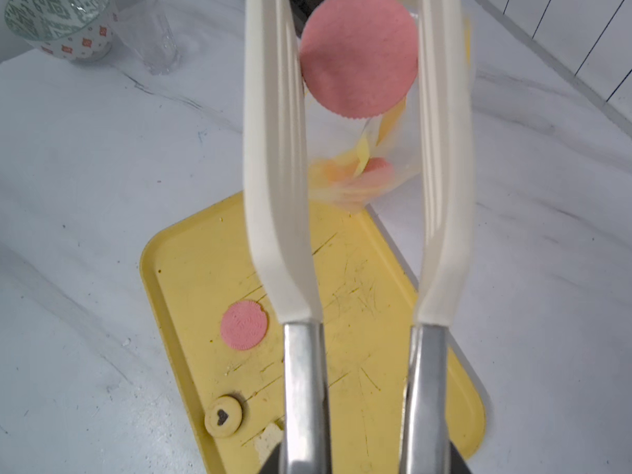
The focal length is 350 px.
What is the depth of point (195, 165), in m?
0.392
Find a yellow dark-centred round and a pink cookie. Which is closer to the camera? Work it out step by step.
Yellow dark-centred round: at (222, 417), depth ~ 29.3 cm
Pink cookie: at (243, 326), depth ~ 32.4 cm
Compare the depths: 29.3 < 32.4
Answer: yellow dark-centred round
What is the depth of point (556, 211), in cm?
37.3
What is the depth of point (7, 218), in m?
0.368
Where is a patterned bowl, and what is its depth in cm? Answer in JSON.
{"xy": [58, 13], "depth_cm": 44.3}
